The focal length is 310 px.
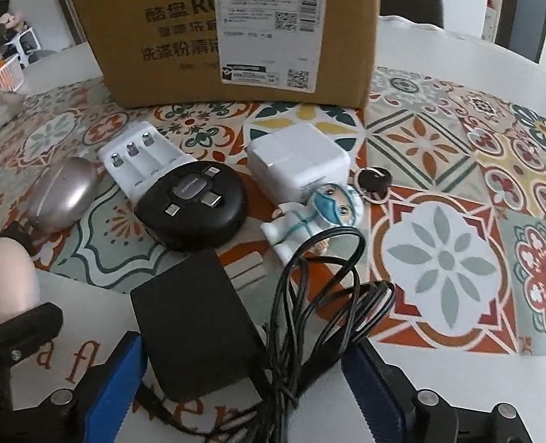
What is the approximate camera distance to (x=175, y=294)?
111 mm

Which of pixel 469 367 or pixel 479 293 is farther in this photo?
pixel 479 293

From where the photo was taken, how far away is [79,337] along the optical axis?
12.8 cm

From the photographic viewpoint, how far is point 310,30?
0.182 metres

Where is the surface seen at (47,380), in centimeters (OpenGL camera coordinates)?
(-11.9, -8.2, -11.2)

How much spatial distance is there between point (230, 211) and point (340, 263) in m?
0.057

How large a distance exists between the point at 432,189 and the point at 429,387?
12.0cm

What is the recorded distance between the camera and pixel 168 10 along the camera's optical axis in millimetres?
180

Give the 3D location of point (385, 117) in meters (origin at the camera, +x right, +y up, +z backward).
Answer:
(0.093, 0.086, -0.228)

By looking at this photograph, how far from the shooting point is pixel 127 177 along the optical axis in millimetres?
187

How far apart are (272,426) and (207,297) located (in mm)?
53

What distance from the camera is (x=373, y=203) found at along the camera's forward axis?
0.563 ft

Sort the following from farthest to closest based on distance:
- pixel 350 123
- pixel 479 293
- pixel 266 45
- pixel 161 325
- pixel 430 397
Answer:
1. pixel 350 123
2. pixel 266 45
3. pixel 479 293
4. pixel 161 325
5. pixel 430 397

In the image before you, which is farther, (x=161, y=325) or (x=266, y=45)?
(x=266, y=45)

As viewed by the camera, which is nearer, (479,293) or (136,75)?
(479,293)

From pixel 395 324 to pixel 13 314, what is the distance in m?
0.178

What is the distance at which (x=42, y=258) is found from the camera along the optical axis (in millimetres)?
162

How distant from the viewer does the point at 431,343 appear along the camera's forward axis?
0.120m

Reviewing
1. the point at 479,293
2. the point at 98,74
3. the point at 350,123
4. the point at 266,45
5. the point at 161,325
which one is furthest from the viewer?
the point at 98,74

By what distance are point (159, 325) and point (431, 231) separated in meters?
0.148

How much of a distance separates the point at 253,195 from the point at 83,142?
188 mm

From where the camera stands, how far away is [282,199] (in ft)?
0.507

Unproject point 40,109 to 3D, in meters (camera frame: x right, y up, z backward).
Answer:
(-0.332, 0.179, -0.331)
